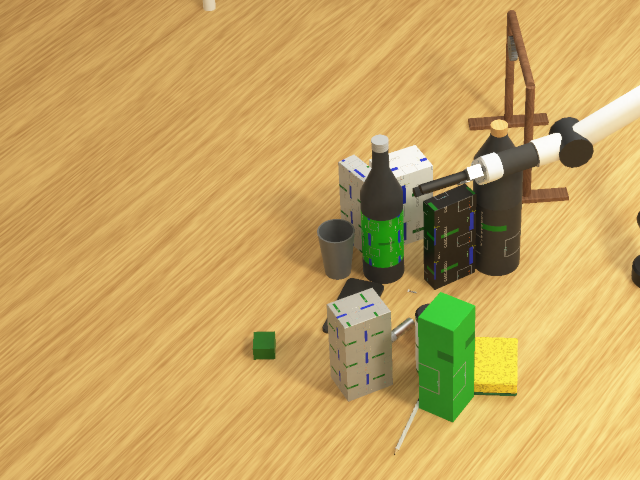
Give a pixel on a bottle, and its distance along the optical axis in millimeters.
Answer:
(498, 212), 3044 millimeters

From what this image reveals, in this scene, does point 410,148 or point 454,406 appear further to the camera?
point 410,148

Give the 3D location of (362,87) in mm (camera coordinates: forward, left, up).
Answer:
(3613, -89, 320)

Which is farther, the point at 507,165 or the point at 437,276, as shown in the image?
the point at 437,276

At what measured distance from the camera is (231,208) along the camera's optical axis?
10.914 ft

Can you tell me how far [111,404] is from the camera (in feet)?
9.639

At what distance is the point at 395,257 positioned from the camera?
10.192 ft

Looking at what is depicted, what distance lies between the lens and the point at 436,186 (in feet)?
9.382

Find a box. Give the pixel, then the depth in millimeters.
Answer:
[360,344], 2845 millimeters

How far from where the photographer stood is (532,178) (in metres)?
3.354

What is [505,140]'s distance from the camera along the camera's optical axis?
9.780ft

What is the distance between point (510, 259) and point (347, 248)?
0.298 m

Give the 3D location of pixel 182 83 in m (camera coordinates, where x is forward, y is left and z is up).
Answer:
(3.655, 0.292, 0.332)

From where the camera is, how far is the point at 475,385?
289.9 cm

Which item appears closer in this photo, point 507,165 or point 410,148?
point 507,165

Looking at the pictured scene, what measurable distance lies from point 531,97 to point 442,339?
599mm

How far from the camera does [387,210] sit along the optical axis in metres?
3.028

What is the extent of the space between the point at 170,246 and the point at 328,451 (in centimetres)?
61.1

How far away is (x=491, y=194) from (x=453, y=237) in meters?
0.108
